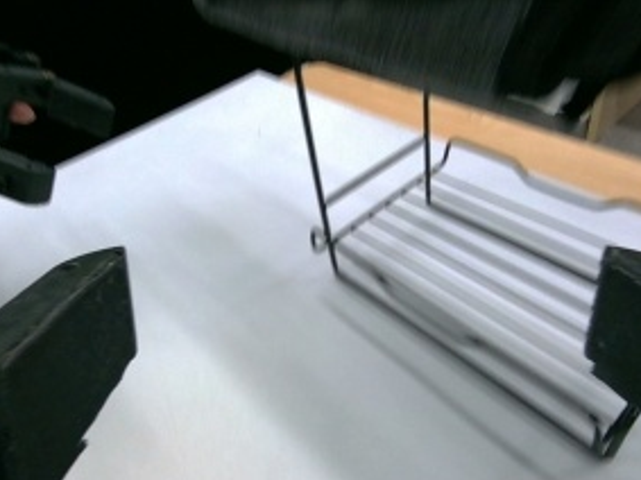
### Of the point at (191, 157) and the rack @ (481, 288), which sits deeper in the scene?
the point at (191, 157)

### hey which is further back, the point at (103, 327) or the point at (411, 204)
the point at (411, 204)

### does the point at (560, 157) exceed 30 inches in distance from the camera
no

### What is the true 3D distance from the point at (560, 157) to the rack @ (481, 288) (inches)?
about 7.7 inches

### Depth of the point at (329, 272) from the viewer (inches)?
about 14.5 inches

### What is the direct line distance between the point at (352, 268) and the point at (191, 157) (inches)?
about 10.2 inches

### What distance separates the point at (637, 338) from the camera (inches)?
about 3.2 inches

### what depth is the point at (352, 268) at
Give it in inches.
about 14.5 inches

